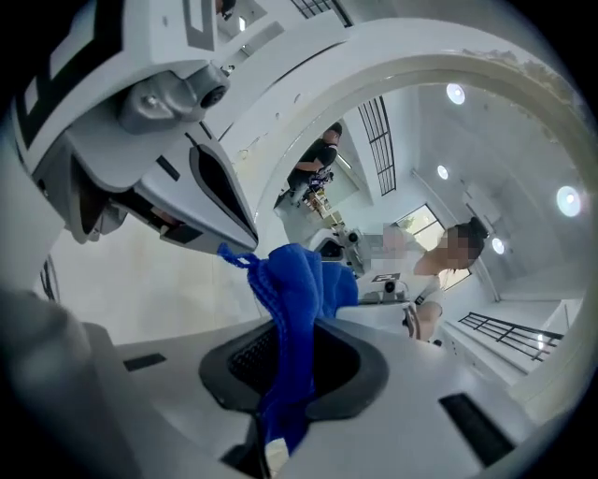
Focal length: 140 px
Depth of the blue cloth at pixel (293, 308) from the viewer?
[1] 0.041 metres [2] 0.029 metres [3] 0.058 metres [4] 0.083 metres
4
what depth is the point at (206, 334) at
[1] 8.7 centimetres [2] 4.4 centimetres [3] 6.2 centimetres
3
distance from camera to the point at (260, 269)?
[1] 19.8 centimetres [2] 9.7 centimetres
2
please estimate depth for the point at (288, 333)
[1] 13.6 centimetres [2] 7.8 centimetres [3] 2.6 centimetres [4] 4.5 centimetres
2
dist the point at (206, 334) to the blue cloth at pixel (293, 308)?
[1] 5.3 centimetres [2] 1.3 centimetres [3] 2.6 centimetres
1
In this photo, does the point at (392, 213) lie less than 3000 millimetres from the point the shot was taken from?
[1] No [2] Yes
1
